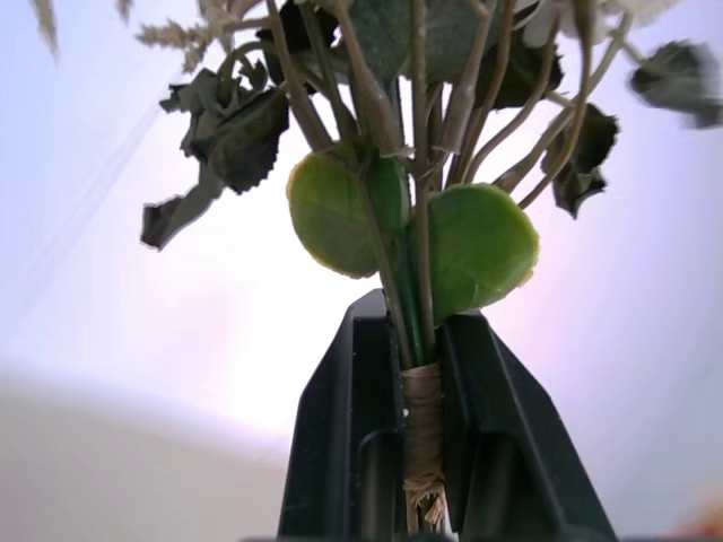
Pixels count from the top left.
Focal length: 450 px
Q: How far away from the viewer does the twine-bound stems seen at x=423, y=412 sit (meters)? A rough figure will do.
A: Around 0.07 m.
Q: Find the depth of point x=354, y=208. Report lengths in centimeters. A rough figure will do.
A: Around 8 cm.
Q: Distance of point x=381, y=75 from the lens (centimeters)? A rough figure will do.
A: Around 7 cm.
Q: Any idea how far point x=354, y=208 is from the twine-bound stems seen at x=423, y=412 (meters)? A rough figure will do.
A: Around 0.04 m.
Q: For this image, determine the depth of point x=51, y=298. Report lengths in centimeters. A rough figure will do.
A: Around 46 cm.
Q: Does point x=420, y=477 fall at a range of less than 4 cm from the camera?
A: No.
